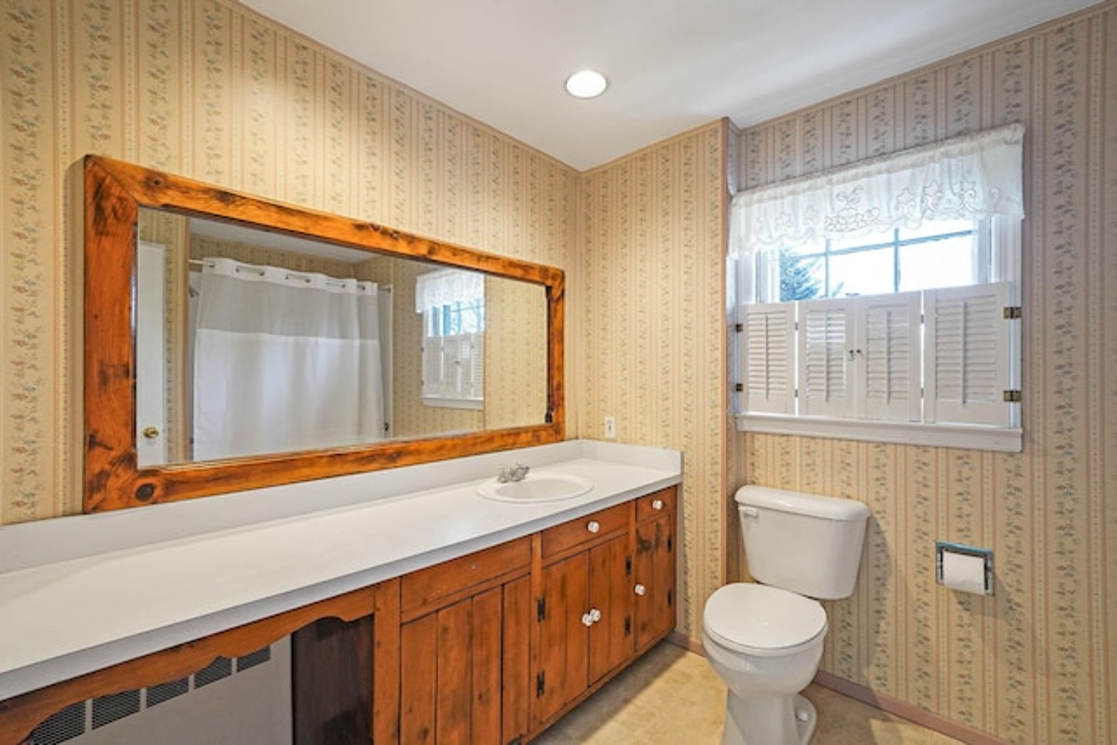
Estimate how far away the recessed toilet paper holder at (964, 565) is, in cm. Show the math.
Edges: (936, 567), (993, 567)
True size ≈ 19.4 cm
Size in the image = 993 - 936 = 57 px
Focal length ≈ 490 px
Depth = focal length * true size / size in the image = 490 * 19.4 / 57 = 166.8 cm
